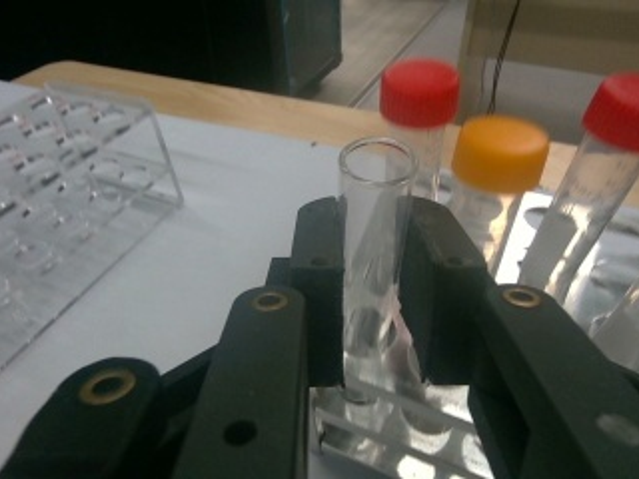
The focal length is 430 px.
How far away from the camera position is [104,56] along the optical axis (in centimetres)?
137.7

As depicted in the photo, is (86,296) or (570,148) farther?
(570,148)

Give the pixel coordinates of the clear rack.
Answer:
[10, 214]

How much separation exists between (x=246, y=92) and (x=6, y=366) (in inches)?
13.22

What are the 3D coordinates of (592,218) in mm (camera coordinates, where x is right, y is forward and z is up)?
(76, 117, 6)

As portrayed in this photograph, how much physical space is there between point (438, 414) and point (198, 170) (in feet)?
0.848

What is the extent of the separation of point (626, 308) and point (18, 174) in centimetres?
24.2

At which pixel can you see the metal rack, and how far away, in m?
(620,240), 0.216 m

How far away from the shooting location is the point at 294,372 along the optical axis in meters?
0.058

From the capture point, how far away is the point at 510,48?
1247 millimetres

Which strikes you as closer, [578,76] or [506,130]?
[506,130]

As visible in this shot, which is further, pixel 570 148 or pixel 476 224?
pixel 570 148

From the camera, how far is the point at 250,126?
1.327 feet

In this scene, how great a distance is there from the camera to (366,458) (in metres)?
0.157

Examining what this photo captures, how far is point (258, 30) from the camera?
1.328 meters

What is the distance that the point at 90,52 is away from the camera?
4.443 feet

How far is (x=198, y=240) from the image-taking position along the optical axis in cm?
26.6

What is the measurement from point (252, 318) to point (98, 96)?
0.234m

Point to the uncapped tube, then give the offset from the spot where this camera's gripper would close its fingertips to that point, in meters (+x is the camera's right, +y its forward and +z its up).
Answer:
(374,262), offset (-0.002, -0.022, 0.004)

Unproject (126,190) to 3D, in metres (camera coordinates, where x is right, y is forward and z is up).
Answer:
(-0.113, 0.259, 0.029)
